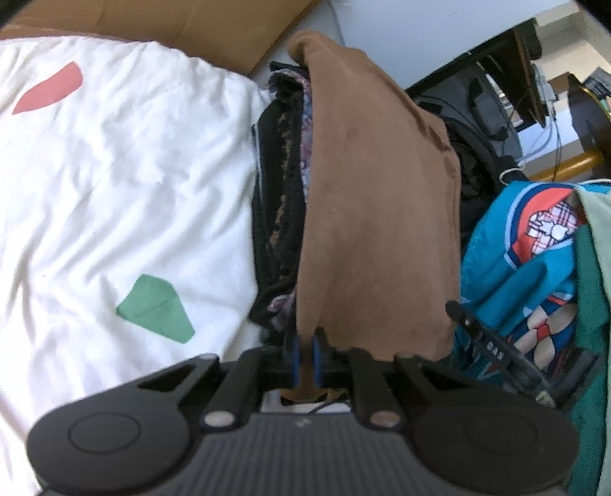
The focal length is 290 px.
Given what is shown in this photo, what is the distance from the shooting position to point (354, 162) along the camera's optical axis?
0.181 metres

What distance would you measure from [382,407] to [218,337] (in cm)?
14.9

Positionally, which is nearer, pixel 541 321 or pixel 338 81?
pixel 338 81

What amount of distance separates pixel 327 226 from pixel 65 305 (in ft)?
0.567

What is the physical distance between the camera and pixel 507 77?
0.482 metres

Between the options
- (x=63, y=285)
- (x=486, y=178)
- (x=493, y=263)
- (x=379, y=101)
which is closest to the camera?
(x=63, y=285)

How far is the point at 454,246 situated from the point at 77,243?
14.61 inches

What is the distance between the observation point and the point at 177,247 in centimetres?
19.2

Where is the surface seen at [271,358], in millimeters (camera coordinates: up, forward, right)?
(-35, 105, -13)

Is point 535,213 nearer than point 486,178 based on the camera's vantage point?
Yes

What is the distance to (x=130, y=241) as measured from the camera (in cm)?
16.9

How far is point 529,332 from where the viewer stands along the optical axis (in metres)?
0.278

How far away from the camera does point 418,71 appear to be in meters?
0.312

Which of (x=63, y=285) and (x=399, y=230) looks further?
(x=399, y=230)

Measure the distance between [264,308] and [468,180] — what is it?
367 millimetres

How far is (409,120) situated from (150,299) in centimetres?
31.1

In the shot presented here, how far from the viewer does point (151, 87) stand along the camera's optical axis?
199mm

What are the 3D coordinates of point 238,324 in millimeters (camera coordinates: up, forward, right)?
(-41, 198, -48)

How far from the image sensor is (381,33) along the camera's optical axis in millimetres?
252

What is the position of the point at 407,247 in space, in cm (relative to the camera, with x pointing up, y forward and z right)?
(1.7, 20.8, 8.0)

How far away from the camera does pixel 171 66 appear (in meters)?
0.212

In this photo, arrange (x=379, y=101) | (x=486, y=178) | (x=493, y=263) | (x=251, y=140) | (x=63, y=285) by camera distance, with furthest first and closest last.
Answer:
(x=486, y=178) > (x=493, y=263) > (x=251, y=140) > (x=379, y=101) > (x=63, y=285)

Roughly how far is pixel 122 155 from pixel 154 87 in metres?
0.089
